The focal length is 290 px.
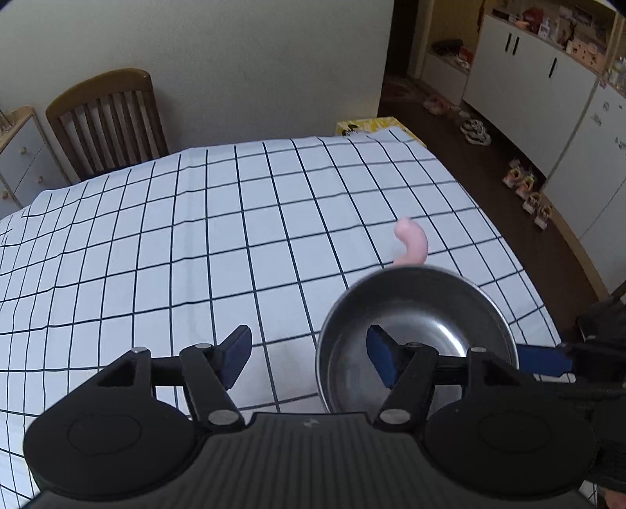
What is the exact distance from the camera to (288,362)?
8.13 inches

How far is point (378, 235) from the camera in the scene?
10.86 inches

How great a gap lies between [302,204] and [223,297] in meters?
0.125

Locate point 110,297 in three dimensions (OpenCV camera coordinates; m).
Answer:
(-0.186, 0.034, 0.228)

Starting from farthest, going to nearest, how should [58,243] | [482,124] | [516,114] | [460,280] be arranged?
[482,124] > [516,114] > [58,243] > [460,280]

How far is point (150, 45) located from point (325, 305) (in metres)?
0.909

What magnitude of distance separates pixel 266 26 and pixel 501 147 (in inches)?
73.57

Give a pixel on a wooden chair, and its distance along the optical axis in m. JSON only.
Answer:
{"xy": [105, 117], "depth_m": 0.711}

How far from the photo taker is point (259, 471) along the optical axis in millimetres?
43

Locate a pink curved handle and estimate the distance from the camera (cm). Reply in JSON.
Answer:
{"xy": [411, 242], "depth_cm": 18.8}

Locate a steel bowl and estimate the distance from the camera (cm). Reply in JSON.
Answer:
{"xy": [418, 333], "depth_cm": 17.4}

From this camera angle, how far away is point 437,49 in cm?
188.0

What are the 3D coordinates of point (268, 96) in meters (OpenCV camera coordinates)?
(-0.138, -0.559, 0.877)

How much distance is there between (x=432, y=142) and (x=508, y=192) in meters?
0.591

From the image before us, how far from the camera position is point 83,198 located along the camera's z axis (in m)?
0.302

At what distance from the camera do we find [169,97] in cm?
76.5

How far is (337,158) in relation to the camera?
34.3cm

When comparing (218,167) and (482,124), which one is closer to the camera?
(218,167)

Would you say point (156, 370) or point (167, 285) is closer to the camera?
point (156, 370)

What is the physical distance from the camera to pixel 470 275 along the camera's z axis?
0.252 m

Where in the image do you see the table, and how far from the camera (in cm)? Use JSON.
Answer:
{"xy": [176, 254], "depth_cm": 25.7}
